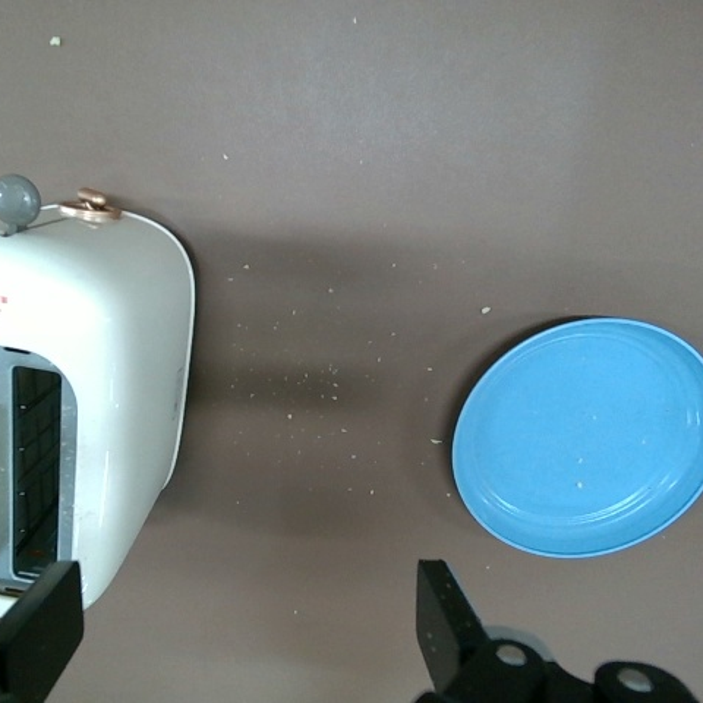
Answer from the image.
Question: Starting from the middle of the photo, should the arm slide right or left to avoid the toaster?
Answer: Right

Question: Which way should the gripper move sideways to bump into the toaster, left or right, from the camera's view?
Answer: Left

